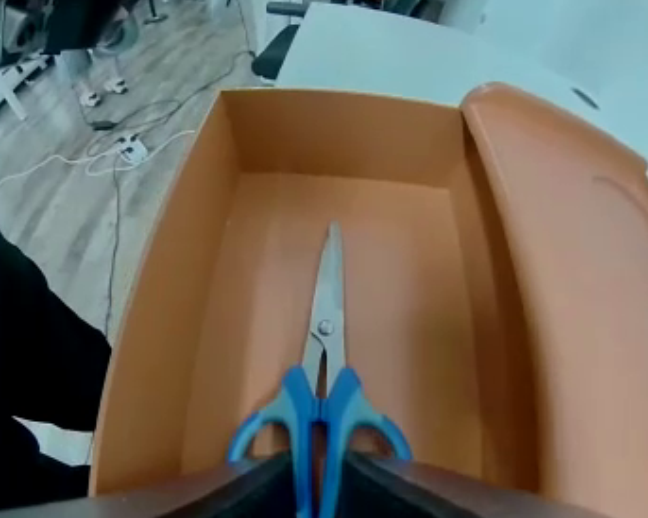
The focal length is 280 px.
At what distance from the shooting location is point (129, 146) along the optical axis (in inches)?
53.49

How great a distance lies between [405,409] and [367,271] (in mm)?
80

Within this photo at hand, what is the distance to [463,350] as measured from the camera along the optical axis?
144 millimetres

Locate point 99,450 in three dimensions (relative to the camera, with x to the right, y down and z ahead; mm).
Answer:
(-75, 60, 65)

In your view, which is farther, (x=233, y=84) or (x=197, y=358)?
(x=233, y=84)

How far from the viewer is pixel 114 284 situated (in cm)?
97.8

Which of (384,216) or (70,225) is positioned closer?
(384,216)

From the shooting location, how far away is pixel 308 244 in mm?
175

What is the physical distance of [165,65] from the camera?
79.34 inches

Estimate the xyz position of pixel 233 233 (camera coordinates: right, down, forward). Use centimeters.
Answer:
(-5.7, -1.7, 17.8)

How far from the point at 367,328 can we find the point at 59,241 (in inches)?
61.46

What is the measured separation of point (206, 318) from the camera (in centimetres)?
14.9

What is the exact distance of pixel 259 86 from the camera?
1819 mm

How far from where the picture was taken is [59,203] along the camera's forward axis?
3.872 ft

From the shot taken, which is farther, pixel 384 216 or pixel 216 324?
pixel 384 216

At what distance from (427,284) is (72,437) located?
47.44 inches

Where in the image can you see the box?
(155, 333)
